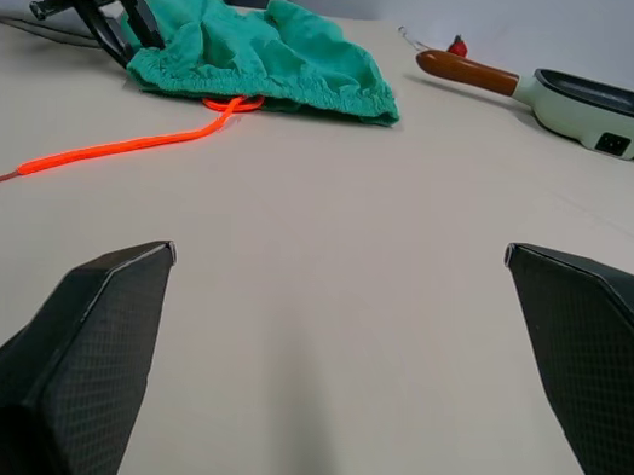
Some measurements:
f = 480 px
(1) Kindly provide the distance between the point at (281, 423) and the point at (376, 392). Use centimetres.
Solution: approx. 3.8 centimetres
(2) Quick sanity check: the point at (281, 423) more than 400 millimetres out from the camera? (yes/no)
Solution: no
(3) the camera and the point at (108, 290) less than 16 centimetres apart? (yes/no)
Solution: yes
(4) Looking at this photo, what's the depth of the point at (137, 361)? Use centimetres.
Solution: approx. 8.0 centimetres
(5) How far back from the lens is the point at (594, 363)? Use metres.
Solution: approx. 0.071 metres
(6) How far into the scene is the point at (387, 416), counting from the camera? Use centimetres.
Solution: approx. 16.8 centimetres
